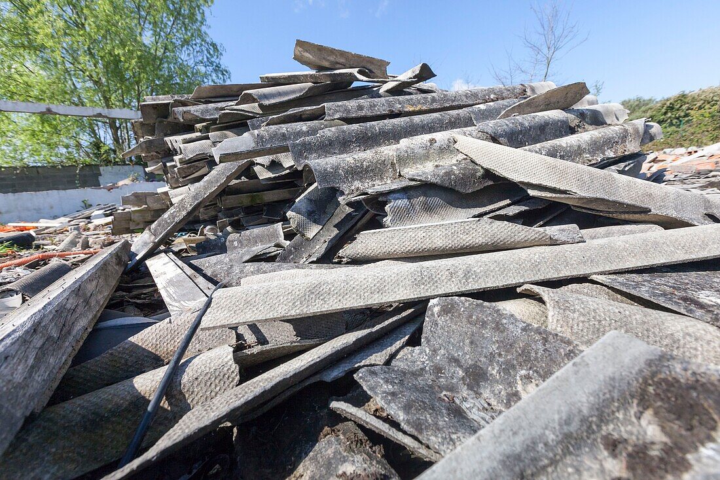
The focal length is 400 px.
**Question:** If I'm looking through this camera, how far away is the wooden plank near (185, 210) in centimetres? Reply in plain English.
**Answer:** It's 198 centimeters away.

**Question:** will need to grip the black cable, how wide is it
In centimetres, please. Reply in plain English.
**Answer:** I'd put it at 2 centimeters.

